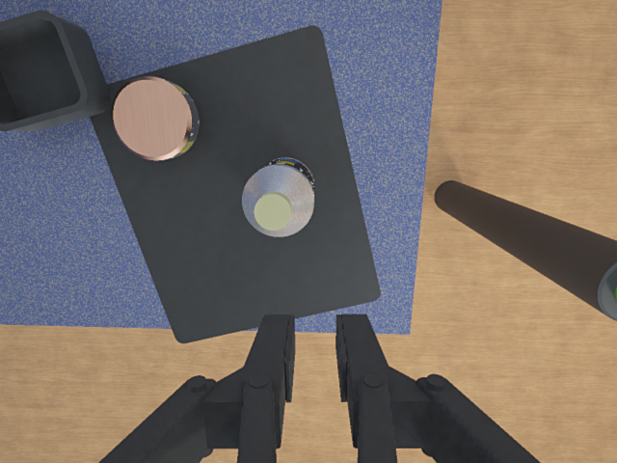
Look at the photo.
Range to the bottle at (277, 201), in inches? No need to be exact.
Approx. 12 in

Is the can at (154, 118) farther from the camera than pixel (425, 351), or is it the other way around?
Pixel (425, 351)

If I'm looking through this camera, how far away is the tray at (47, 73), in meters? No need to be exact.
Approx. 0.42 m

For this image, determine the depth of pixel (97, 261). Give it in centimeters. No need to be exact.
Approx. 48 cm

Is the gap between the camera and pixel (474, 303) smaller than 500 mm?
No

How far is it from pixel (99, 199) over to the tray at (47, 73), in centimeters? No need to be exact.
Approx. 14 cm

